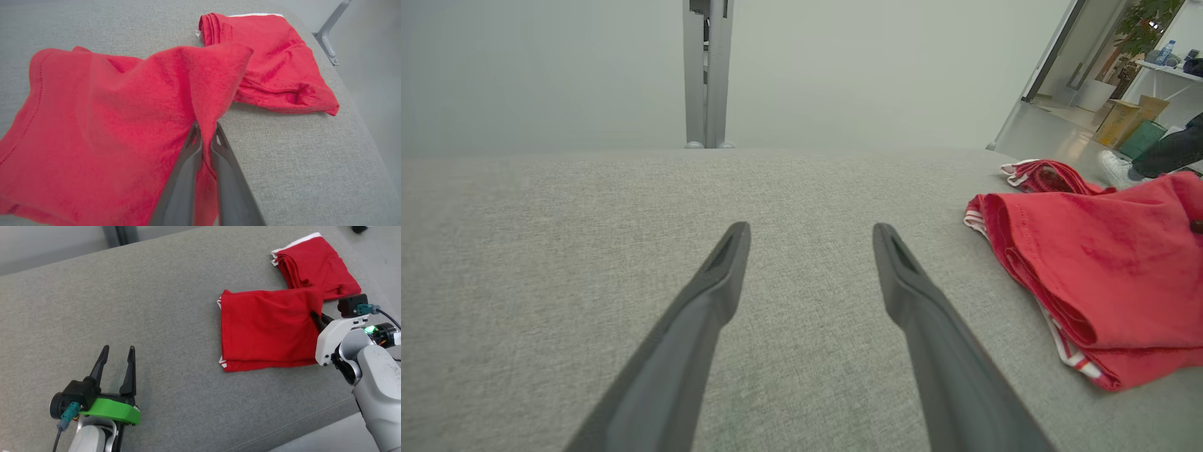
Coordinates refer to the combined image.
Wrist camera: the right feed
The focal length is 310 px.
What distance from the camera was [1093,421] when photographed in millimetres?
159

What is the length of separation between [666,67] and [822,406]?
562 mm

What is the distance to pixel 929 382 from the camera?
0.065 metres

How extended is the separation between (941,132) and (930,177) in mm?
635

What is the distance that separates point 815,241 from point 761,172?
11.0 centimetres

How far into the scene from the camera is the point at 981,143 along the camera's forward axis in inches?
40.70

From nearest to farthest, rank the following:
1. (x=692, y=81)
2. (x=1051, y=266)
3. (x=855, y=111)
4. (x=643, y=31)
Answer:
(x=1051, y=266) < (x=643, y=31) < (x=692, y=81) < (x=855, y=111)

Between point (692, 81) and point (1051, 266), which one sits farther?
point (692, 81)

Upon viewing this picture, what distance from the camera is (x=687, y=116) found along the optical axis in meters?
0.577

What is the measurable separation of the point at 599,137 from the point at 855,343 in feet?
1.872

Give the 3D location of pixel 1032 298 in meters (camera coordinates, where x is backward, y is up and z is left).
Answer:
(-0.225, -0.063, -0.174)

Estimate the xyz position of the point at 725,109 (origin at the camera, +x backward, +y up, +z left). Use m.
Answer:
(-0.601, 0.209, 0.153)

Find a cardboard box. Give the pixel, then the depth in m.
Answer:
[1121, 119], 2.417 m

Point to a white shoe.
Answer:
(1111, 170)

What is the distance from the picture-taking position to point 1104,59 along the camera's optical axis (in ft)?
10.236

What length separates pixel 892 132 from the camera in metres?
0.829

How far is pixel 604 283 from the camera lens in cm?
16.5

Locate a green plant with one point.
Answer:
[1146, 25]

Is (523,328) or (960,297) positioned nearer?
(523,328)

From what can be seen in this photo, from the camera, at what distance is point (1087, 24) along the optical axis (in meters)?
3.015

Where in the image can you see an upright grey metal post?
(706,76)
